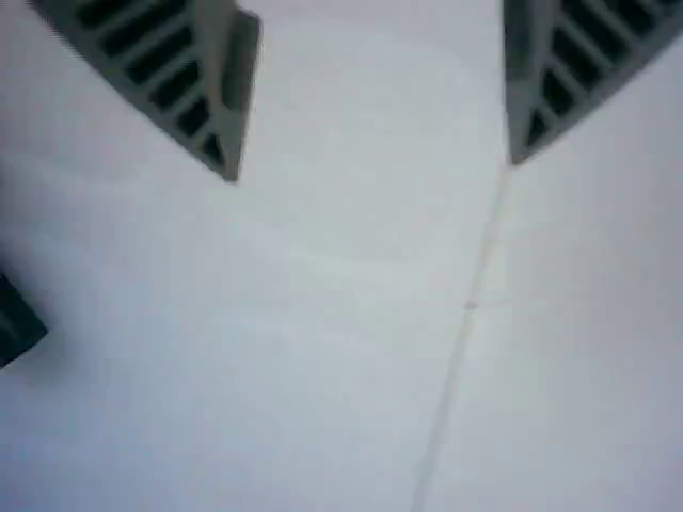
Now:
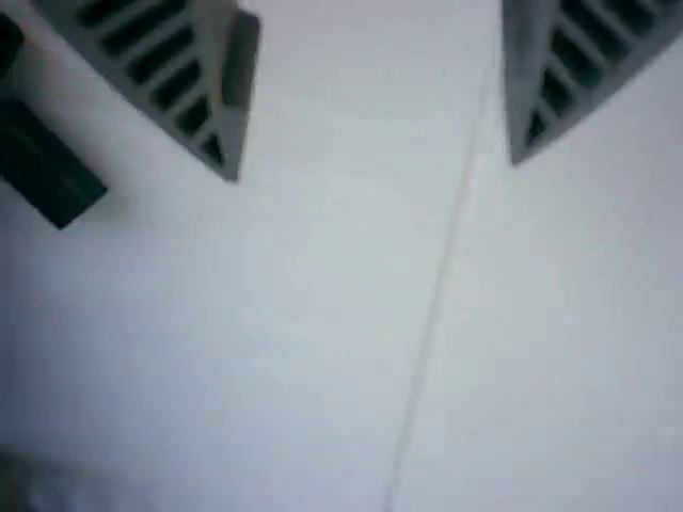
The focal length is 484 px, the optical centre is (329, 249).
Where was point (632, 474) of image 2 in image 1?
[660, 415]
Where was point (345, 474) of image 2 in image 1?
[353, 397]
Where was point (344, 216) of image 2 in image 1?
[372, 105]
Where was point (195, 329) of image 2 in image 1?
[193, 233]
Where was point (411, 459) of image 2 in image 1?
[425, 386]
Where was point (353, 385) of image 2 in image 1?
[369, 306]
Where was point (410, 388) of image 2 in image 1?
[431, 313]
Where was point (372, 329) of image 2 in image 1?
[395, 244]
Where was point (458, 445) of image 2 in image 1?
[477, 375]
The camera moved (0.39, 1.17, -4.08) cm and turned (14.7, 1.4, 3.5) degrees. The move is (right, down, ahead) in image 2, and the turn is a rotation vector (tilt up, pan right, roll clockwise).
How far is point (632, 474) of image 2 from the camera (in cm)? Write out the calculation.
Match in image 1: (660, 415)
Lens distortion: small
Corrected for the turn = (660, 415) rotated by (-14.7, -1.4, -3.5) degrees = (698, 542)
Parallax in y = 542 - 474 = 68 px
Pixels from centre = 542 - 249 = 293 px
Depth = (focal length * move down - pixels from centre * move ahead) / parallax = (484 * 1.17 - 293 * (-4.08)) / 68 = (566.28 - (-1195.44)) / 68 = 1761.72 / 68 = 25.9 cm
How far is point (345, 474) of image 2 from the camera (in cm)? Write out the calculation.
Match in image 1: (353, 397)
Lens distortion: small
Corrected for the turn = (353, 397) rotated by (-14.7, -1.4, -3.5) degrees = (358, 546)
Parallax in y = 546 - 474 = 72 px
Pixels from centre = 546 - 249 = 297 px
Depth = (focal length * move down - pixels from centre * move ahead) / parallax = (484 * 1.17 - 297 * (-4.08)) / 72 = (566.28 - (-1211.76)) / 72 = 1778.04 / 72 = 24.7 cm
